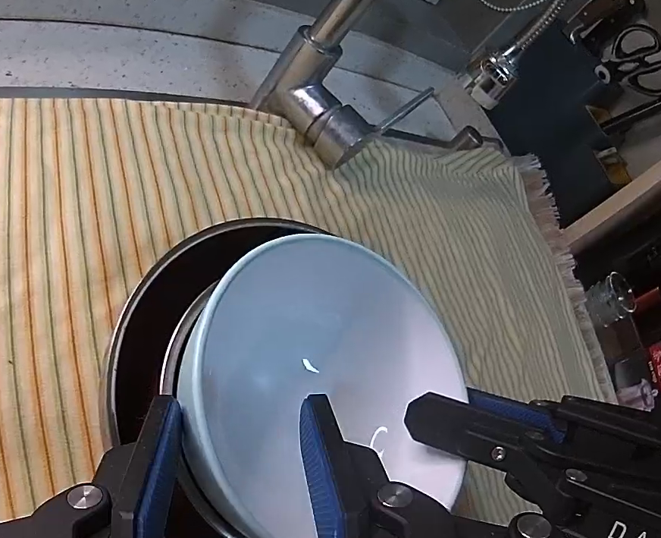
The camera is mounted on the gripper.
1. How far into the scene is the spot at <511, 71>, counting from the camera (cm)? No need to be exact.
I'd estimate 38 cm.
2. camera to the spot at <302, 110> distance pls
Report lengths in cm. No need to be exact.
Close to 32 cm.
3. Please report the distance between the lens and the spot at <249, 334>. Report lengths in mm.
About 146 mm.
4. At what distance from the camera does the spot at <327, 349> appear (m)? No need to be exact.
It's roughly 0.17 m from the lens.
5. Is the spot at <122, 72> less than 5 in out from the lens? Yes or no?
No
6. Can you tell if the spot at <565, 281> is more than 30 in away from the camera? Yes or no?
No
